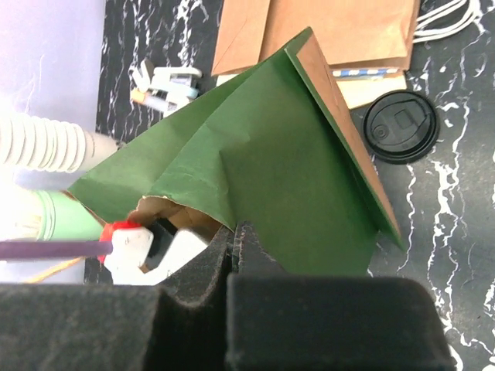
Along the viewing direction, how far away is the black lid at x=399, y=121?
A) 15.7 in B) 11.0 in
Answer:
A
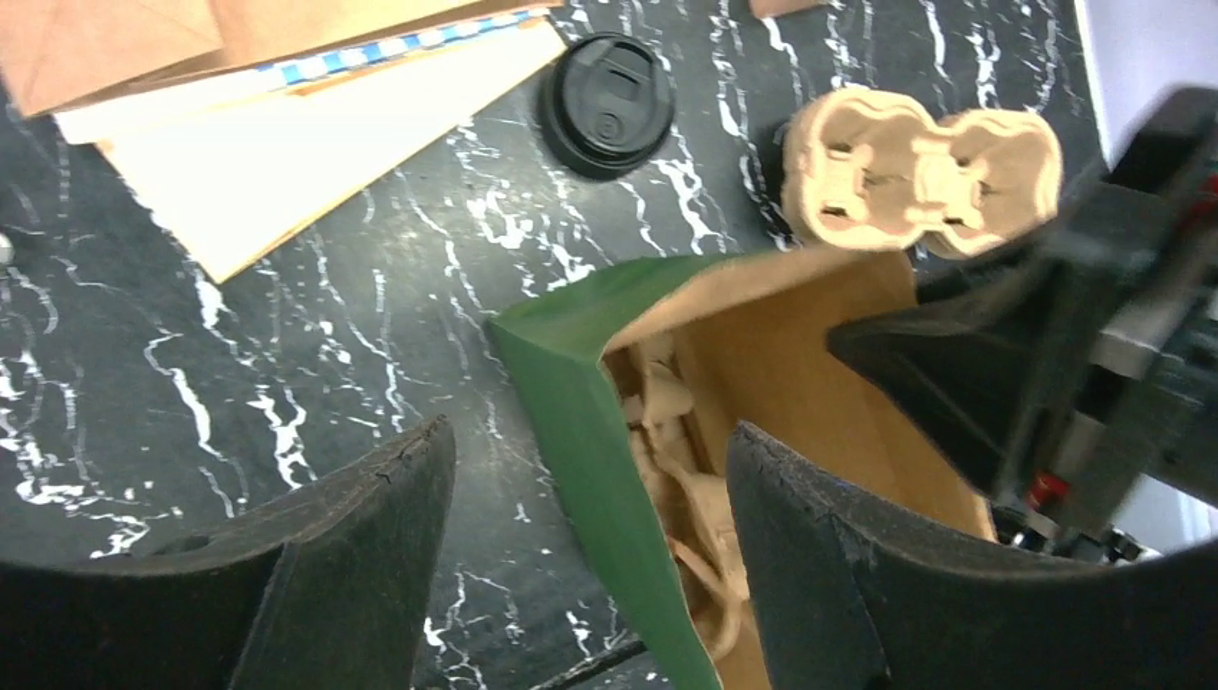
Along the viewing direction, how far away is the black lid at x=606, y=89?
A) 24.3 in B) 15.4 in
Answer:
B
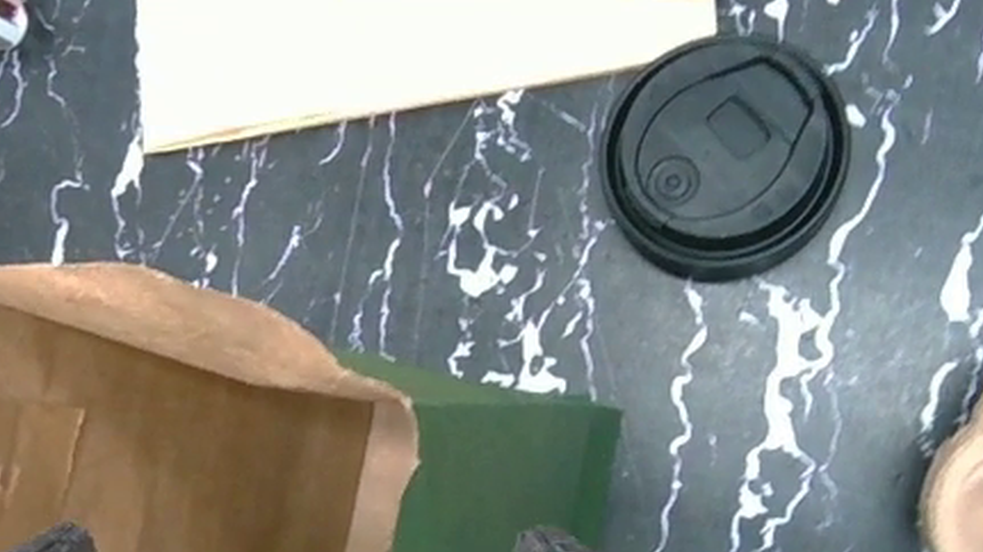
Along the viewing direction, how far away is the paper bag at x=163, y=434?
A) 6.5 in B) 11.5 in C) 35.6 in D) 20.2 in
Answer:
B
